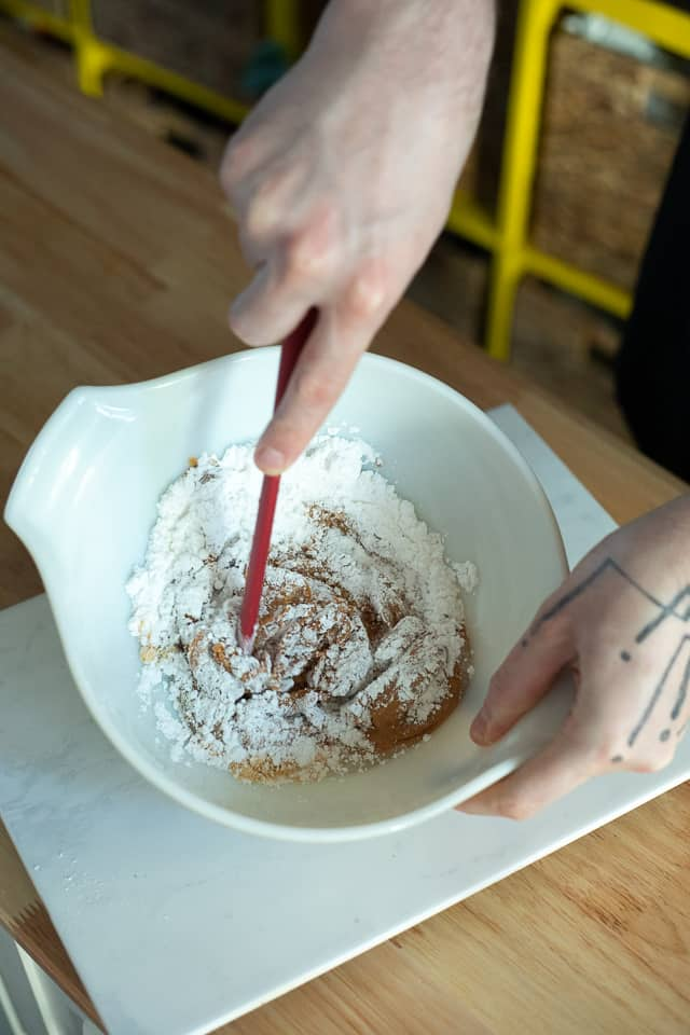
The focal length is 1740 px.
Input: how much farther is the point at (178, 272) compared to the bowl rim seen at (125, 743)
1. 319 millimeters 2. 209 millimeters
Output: 1
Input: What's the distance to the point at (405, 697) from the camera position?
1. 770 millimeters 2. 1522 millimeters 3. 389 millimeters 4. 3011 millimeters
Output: 1
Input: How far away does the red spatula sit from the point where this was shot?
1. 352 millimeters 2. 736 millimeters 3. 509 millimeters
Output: 2
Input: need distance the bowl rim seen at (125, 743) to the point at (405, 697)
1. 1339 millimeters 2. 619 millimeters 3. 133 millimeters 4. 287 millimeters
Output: 3
